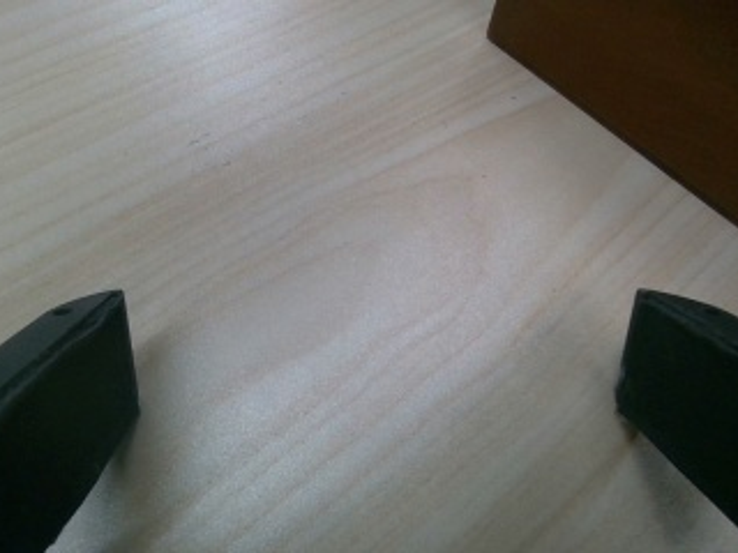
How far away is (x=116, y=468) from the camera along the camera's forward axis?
9.3cm

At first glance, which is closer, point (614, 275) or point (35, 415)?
point (35, 415)

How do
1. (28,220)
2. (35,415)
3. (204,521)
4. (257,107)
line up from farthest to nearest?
1. (257,107)
2. (28,220)
3. (204,521)
4. (35,415)

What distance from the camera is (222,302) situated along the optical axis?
0.370ft

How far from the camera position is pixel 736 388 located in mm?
73

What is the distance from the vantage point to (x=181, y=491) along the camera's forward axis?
0.095 metres

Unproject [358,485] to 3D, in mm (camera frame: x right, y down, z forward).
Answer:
(-2, 41, 99)

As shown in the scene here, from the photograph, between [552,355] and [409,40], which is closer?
[552,355]

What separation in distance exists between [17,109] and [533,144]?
0.142 meters

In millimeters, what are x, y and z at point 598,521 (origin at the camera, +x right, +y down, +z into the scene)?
(45, 48, 102)

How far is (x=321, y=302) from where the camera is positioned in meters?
0.116

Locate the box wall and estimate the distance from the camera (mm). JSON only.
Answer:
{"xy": [690, 104], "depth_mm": 129}

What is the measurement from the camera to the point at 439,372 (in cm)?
11.1

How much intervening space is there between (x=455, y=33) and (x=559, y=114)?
0.137 feet

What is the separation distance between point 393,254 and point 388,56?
0.223 ft

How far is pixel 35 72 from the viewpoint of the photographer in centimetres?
13.4

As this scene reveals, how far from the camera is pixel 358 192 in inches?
5.11

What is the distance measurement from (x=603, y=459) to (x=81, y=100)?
0.155 metres
